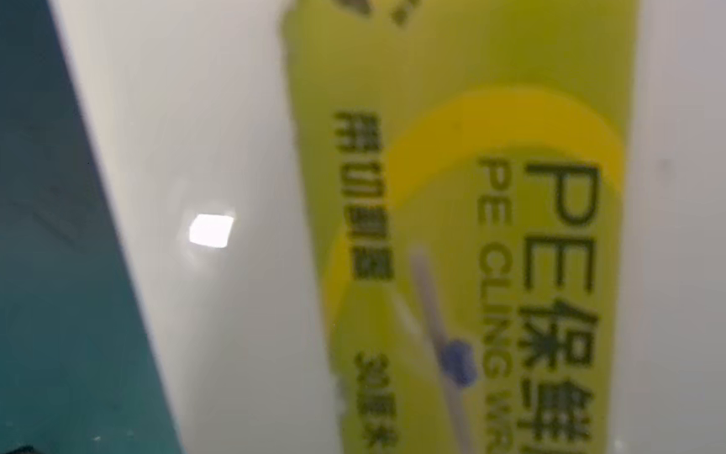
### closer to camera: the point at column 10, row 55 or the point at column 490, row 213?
The point at column 490, row 213.

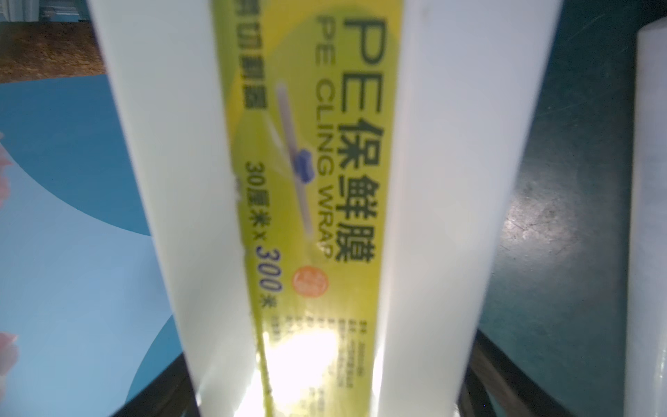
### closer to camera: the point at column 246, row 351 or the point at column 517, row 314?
The point at column 246, row 351.

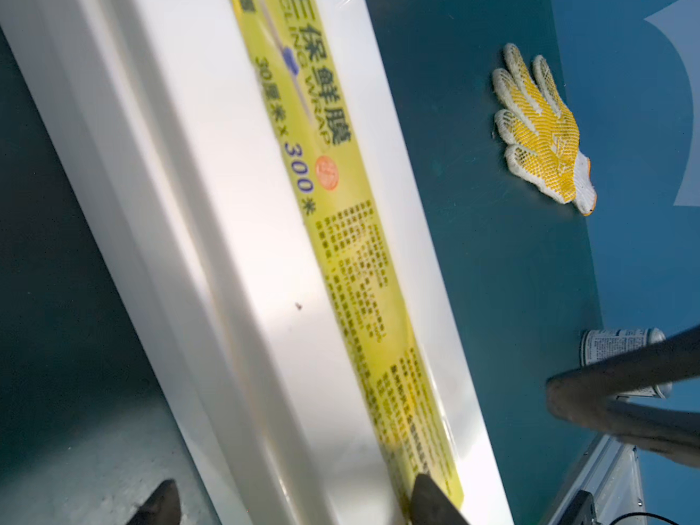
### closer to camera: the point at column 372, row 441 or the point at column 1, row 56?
The point at column 372, row 441.

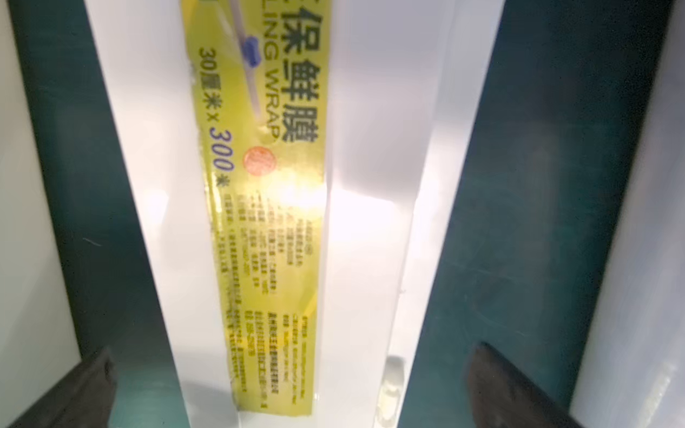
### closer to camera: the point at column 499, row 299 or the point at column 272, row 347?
The point at column 272, row 347.

